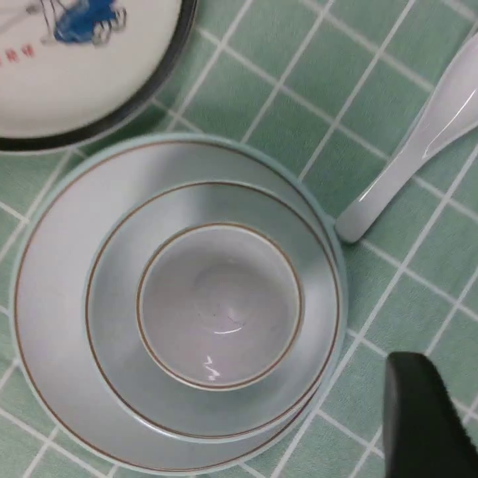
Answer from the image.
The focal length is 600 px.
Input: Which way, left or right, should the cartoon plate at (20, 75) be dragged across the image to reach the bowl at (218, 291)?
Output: right
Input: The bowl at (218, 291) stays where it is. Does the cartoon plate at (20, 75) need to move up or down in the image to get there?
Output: down
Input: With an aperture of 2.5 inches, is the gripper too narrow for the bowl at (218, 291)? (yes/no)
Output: yes
